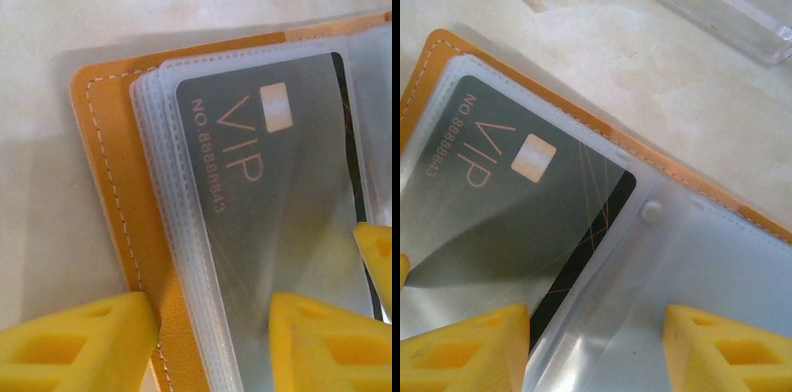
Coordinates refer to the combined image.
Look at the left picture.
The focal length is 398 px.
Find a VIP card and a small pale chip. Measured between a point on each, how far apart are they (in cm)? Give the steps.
VIP card: pixel (277, 202), depth ≈ 9.6 cm
Small pale chip: pixel (276, 107), depth ≈ 9.5 cm
Difference across the image ≈ 2.3 cm
Depth difference = 9.6 − 9.5 = 0.1 cm
Straight-line distance = √(difference across the image² + depth difference²) = √(2.3² + 0.1²) = 2.3 cm
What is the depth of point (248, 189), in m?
0.092
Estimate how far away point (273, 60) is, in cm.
9.5
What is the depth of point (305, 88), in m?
0.100
